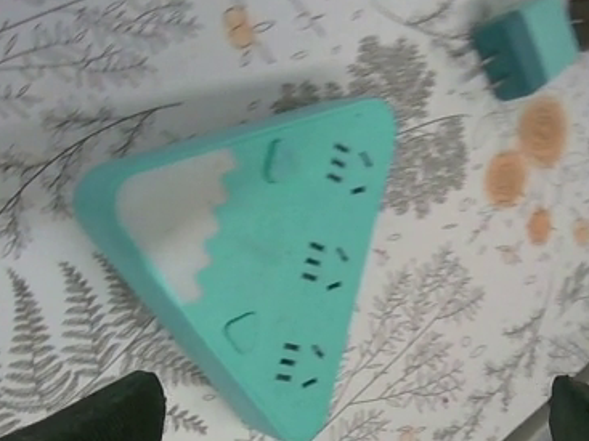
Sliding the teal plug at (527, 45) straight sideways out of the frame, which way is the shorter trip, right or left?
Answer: Right.
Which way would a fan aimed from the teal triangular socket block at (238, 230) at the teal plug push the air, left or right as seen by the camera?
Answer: Right.
